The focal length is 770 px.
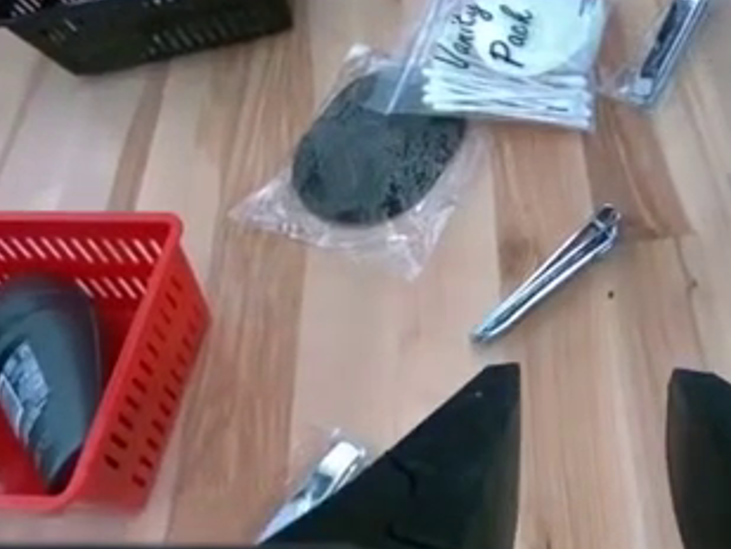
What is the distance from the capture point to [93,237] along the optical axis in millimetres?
337

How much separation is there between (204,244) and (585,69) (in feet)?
0.65

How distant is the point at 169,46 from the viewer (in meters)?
0.45

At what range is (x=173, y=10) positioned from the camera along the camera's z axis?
42.6 centimetres

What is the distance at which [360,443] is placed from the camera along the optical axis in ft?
0.99

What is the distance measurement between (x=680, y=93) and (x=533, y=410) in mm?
172

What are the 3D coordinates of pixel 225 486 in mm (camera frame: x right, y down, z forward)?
(-51, 81, 312)

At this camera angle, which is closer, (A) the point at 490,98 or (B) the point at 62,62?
(A) the point at 490,98

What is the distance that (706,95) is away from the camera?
0.34 meters

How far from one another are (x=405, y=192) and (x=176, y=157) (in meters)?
0.13

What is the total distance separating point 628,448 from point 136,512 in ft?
0.62

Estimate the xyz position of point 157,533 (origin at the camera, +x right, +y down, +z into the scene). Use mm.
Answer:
(-76, 97, 311)

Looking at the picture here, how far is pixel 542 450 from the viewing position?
0.912 ft

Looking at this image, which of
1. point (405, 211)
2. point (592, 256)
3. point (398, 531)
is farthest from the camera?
point (405, 211)

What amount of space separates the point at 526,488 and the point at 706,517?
0.20 meters

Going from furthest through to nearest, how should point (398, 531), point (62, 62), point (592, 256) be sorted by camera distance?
1. point (62, 62)
2. point (592, 256)
3. point (398, 531)

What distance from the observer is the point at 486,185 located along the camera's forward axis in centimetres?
35.0

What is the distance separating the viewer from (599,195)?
12.94 inches

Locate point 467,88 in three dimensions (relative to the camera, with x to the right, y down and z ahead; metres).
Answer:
(0.049, -0.088, 0.361)

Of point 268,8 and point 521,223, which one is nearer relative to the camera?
point 521,223

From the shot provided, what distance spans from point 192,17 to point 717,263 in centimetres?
30.1

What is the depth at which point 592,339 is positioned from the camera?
0.966 ft

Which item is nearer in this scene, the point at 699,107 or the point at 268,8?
the point at 699,107
